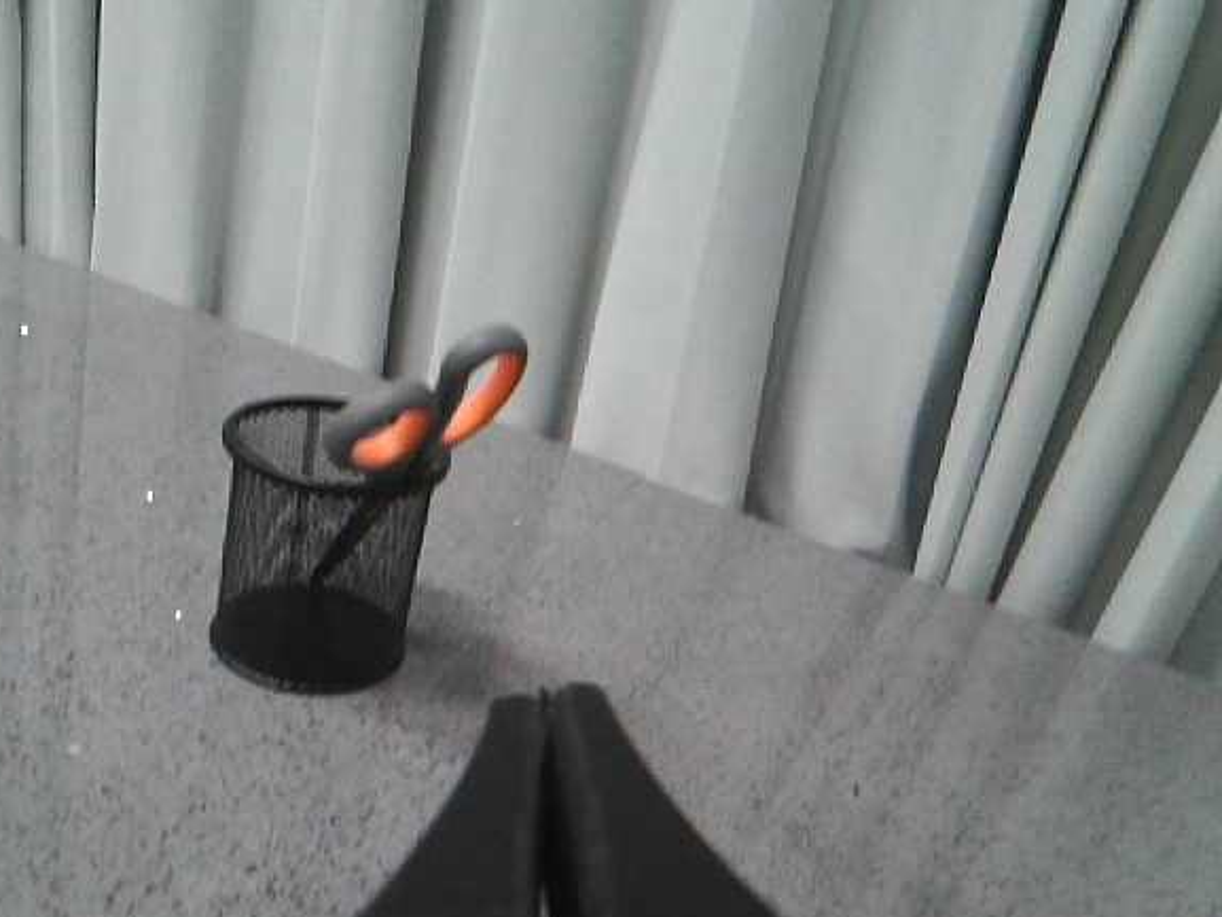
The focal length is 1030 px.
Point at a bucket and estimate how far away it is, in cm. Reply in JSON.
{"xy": [322, 547], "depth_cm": 39.1}
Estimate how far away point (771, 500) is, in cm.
71.8
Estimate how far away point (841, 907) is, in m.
0.37
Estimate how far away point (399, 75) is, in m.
0.70
